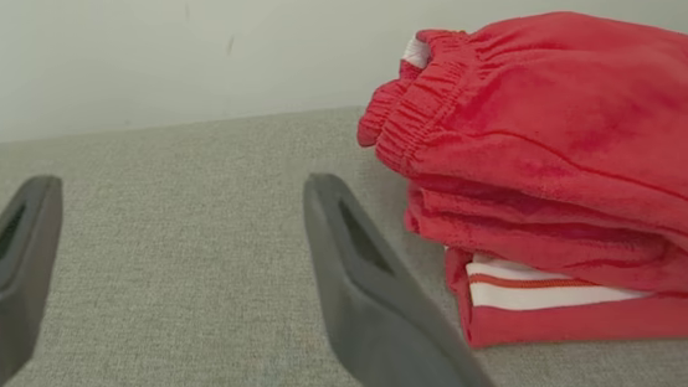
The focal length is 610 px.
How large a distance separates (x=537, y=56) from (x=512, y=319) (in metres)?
0.100

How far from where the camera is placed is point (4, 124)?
563 millimetres

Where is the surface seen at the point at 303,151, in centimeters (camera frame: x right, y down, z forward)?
(-2.4, -2.4, 36.4)

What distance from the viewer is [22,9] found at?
0.492 meters

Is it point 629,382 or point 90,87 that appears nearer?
point 629,382

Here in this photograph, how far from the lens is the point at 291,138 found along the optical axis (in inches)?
15.00

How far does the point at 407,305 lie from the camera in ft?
0.297

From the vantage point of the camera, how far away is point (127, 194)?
33.4cm

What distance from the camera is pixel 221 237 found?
0.974 ft

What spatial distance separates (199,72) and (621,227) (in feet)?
1.297

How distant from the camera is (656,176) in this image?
23.3 cm

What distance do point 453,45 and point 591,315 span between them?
0.127m

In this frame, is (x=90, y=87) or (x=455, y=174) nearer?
(x=455, y=174)

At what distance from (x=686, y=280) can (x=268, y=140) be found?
22.1 centimetres

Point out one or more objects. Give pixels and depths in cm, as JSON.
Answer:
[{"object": "garment", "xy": [626, 155], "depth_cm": 23.8}]

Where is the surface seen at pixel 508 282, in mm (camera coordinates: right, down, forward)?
(59, 32, 249)

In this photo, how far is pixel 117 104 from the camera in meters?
0.558
